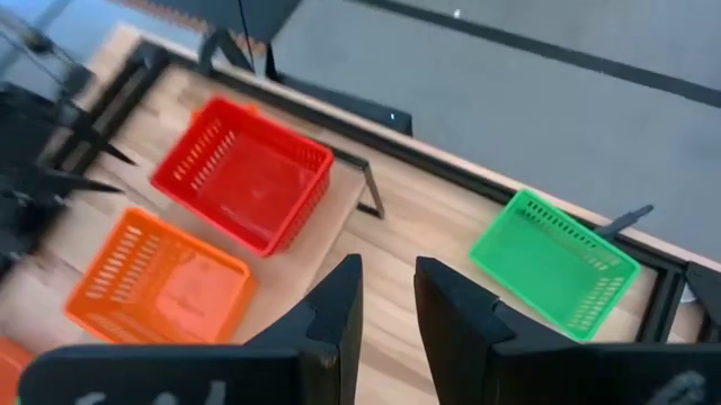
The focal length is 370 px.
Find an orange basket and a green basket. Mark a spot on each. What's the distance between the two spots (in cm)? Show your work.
Orange basket: at (163, 291), depth ≈ 39.0 cm
Green basket: at (542, 253), depth ≈ 47.9 cm
Offset across the image ≈ 45.4 cm
Depth offset = 47.9 - 39.0 = 8.9 cm
Straight-line distance = sqrt(offset across the image^2 + depth offset^2) = sqrt(45.4^2 + 8.9^2) = 46.3 cm
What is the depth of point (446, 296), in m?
0.08
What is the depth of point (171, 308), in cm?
38.4
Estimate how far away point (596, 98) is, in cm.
148.5
